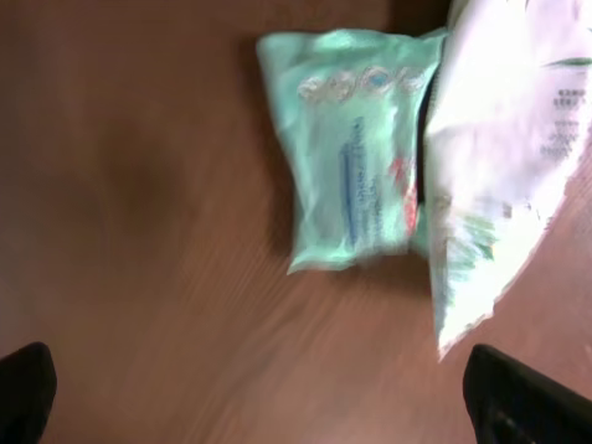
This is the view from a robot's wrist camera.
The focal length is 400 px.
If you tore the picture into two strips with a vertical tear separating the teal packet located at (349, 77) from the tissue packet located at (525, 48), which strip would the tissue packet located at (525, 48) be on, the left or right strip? right
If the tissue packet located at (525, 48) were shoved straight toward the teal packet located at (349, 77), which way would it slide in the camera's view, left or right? left
